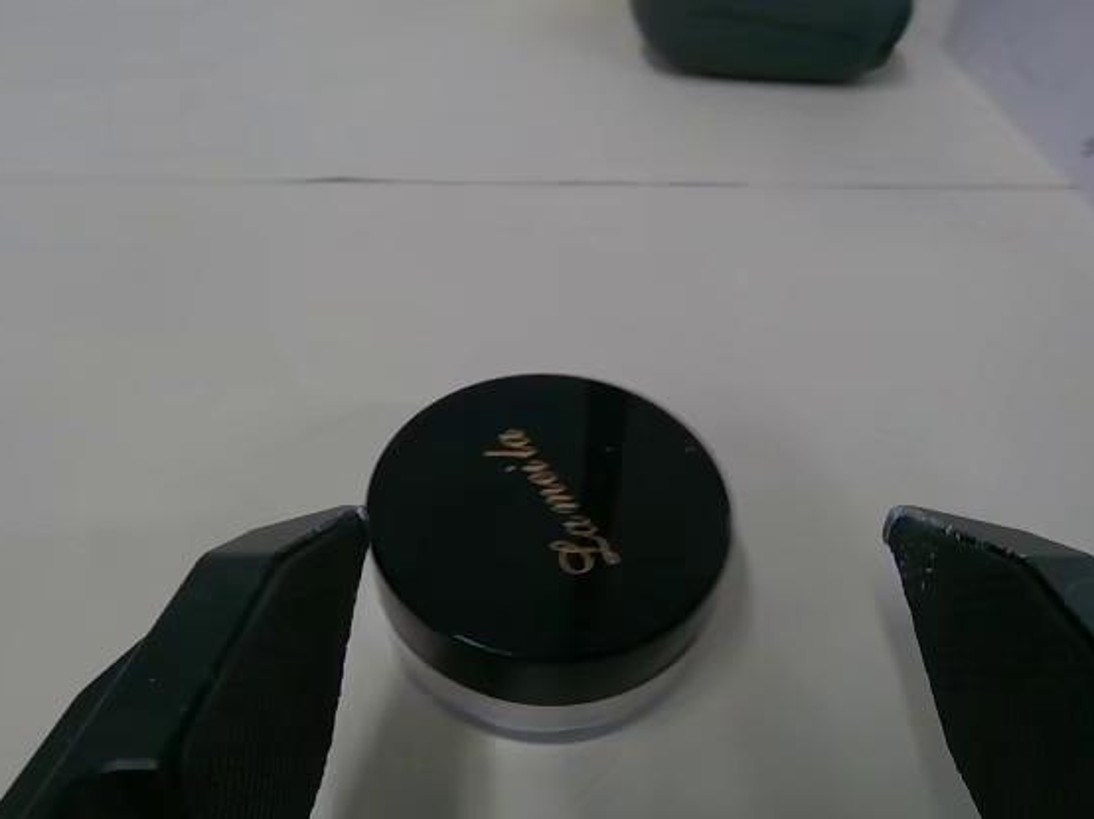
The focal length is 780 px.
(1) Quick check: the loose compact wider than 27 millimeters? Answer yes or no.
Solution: Yes.
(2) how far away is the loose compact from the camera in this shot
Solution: I'd estimate 93 millimeters.
